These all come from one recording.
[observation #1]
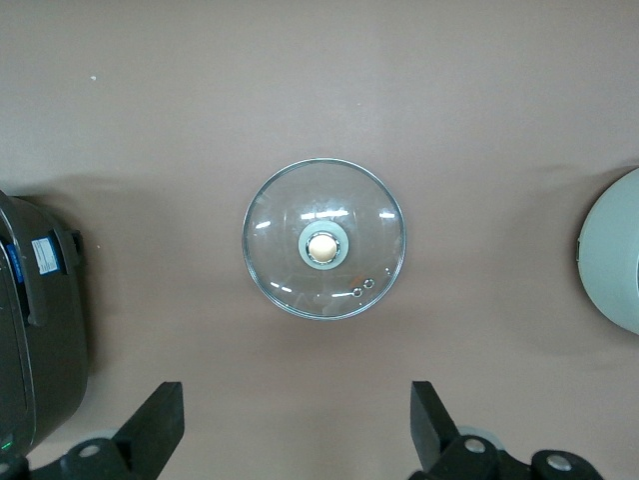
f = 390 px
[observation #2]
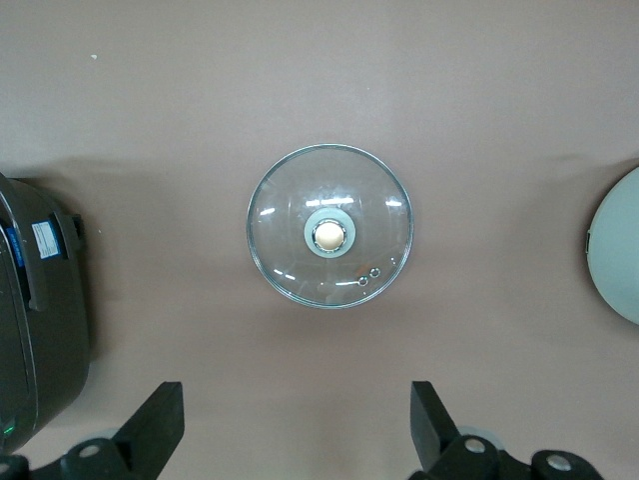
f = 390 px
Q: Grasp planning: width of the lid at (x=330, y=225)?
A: I'd estimate 24 cm.
